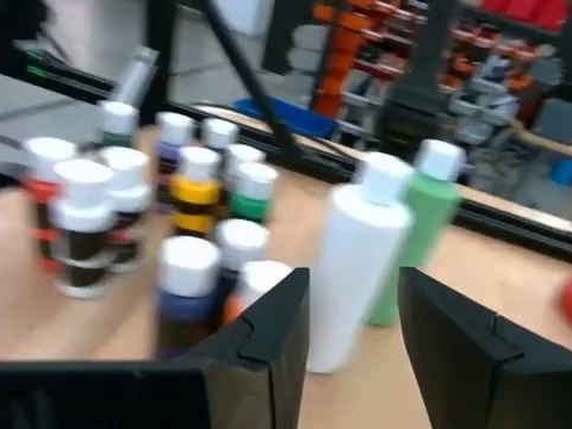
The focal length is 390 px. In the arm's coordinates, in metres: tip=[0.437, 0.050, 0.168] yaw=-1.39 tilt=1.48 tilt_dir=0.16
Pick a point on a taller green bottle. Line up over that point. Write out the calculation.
Taller green bottle: pixel (434, 197)
Going straight down, the gripper lands: below the image
Error right in the image ≈ 0.083 m
Error up in the image ≈ 0.165 m
Image right, in the arm's axes = (cos(yaw), sin(yaw)) = (cos(-1.39), sin(-1.39)) = (0.180, -0.984)
Image up, in the arm's axes = (-sin(yaw), cos(yaw)) = (0.984, 0.180)
Move = error right × image right + error up × image up = 0.083 × (0.180, -0.984) + 0.165 × (0.984, 0.180) = (0.177, -0.052) m
New position = tip + move = (0.437, 0.050) + (0.177, -0.052) = (0.614, -0.002) m
Length of the move = √(0.177² + (-0.052)²) = 0.184 m
Lined up before the move (within 0.02 m)? 0.184 ≥ 0.02, so no
